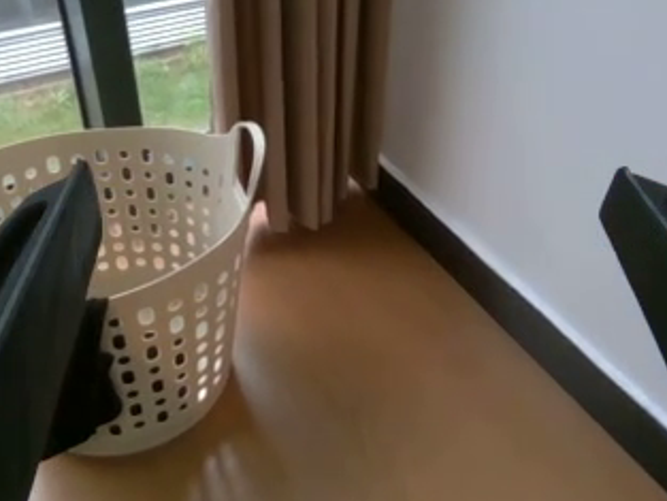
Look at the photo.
How far off is pixel (450, 216) from whoever took this picture (cm)?
Answer:
123.6
I'm checking: pixel (518, 472) further than 120 cm from the camera? Yes or no?
Answer:
no
what depth is pixel (550, 214) at
In cm, please.
Answer:
103.2
Which is further off, pixel (521, 382) or pixel (563, 11)?
Answer:
pixel (521, 382)
What's the depth of pixel (367, 337) in this frame (cm)?
Answer:
114.7
